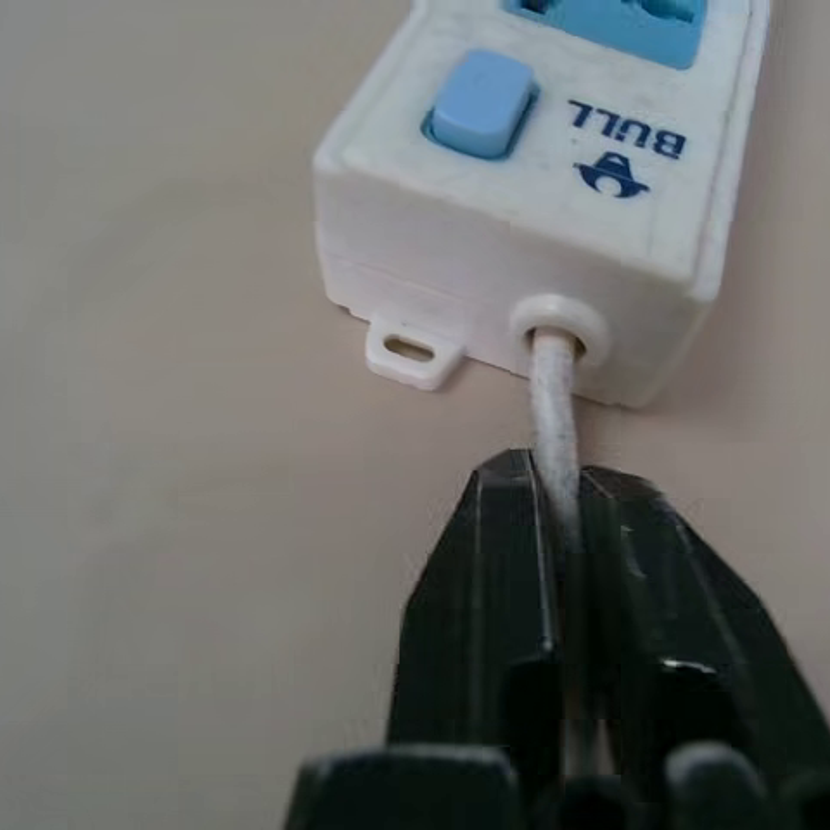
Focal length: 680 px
How wide is the blue switch from the gripper's point of view?

13 mm

In this picture, how far from the camera is the blue switch?

102 mm

